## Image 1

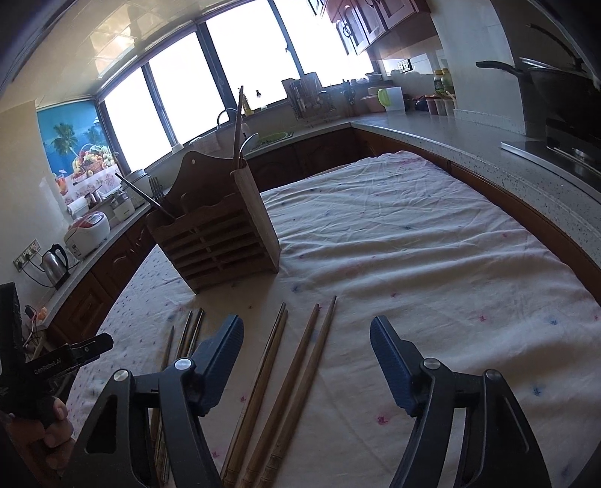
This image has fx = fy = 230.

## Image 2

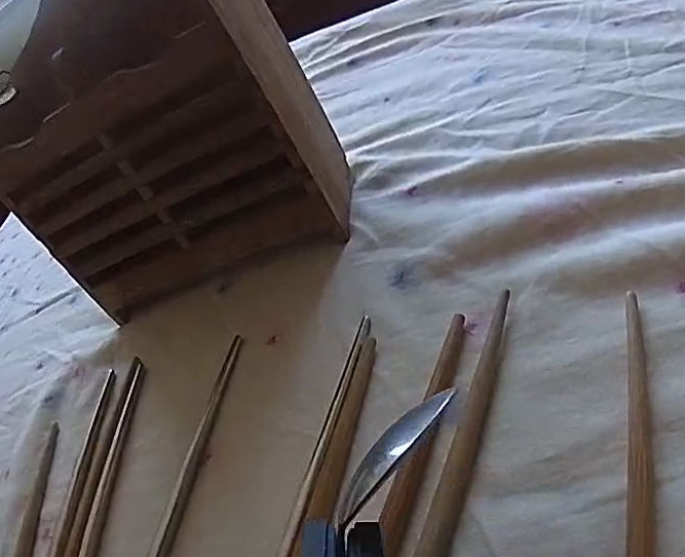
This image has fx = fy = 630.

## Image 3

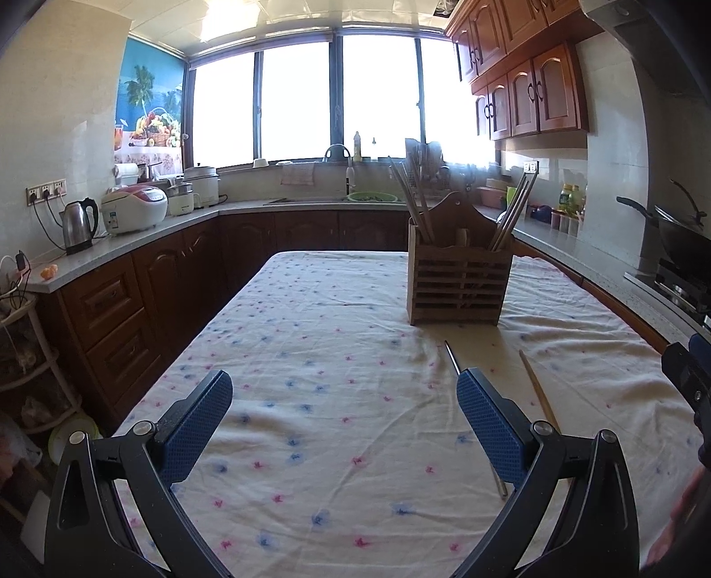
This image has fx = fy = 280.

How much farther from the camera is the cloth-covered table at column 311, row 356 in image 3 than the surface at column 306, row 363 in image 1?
13.0cm
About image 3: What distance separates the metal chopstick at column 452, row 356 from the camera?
about 31.0cm
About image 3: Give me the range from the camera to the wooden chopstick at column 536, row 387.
about 24.6cm
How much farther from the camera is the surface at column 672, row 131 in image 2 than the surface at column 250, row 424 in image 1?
9.3cm
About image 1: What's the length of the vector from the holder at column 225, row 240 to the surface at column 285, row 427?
about 21.4cm
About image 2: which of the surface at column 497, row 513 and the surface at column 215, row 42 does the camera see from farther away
the surface at column 215, row 42
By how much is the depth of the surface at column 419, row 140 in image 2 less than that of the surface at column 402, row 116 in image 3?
148.5cm
